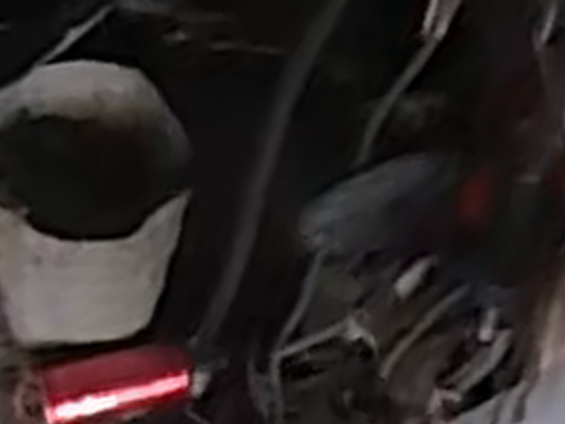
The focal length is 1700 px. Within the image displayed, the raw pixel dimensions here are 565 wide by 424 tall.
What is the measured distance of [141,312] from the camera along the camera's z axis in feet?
4.758

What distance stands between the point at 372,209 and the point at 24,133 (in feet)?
2.024

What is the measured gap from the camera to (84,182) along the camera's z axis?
4.771 feet

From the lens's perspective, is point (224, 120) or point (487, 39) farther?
point (224, 120)

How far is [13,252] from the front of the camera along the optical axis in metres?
1.367

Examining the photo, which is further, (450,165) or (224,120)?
(224,120)

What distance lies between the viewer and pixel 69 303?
1.427 metres

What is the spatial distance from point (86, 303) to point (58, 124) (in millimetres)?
171

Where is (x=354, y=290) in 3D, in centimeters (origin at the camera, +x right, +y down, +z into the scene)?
(4.5, 4.9, 106.6)

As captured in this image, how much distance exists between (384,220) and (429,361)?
8.1 centimetres

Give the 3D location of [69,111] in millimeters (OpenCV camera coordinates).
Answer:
(-185, -87, 1476)

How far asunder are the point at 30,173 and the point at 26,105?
60 mm

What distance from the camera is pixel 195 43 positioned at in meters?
1.366

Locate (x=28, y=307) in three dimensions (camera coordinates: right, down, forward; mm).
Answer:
(-214, 81, 1431)

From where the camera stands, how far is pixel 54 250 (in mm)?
1347

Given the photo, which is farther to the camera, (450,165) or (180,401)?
(180,401)

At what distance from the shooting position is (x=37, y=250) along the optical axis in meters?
1.358

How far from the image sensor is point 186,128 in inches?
58.54

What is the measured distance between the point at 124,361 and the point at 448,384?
0.542 meters

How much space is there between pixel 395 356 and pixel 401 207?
0.081m

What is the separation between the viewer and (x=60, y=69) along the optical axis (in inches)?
55.87
